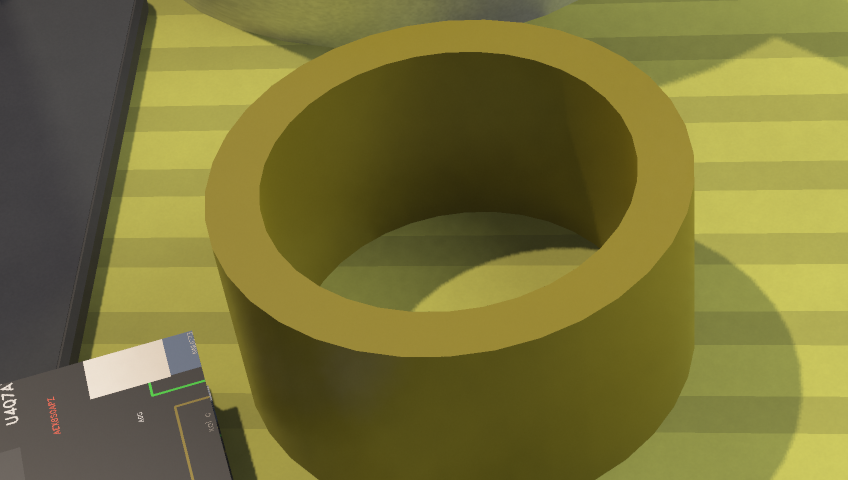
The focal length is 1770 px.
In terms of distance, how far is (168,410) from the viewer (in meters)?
0.36

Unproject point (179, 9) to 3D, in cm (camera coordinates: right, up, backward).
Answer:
(-6.7, 6.3, -48.4)

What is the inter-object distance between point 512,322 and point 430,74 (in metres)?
0.08

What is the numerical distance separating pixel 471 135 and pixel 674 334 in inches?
2.88

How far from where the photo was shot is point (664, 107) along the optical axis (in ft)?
1.19

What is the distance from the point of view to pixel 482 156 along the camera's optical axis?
1.319 ft

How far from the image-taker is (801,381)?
36.9cm

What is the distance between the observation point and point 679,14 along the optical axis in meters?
0.46

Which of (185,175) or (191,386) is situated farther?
(185,175)

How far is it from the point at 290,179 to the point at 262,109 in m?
0.02

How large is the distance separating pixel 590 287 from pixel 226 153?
0.280 feet

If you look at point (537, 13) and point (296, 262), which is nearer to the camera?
point (296, 262)

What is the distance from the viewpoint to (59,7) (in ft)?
1.56

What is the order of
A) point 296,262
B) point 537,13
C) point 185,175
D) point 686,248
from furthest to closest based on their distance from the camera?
point 537,13
point 185,175
point 296,262
point 686,248

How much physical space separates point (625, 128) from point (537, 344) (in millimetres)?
60

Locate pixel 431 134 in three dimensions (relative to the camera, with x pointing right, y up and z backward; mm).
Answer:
(2, 24, -398)

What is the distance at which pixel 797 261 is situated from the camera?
393 mm

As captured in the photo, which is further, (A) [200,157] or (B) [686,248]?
(A) [200,157]

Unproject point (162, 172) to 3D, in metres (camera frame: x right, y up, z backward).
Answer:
(-0.064, 0.017, -0.437)

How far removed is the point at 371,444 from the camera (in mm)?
343

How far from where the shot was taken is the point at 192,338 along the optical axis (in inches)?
14.58

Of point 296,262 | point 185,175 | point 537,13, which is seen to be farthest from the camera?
point 537,13

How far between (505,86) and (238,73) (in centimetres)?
10.1
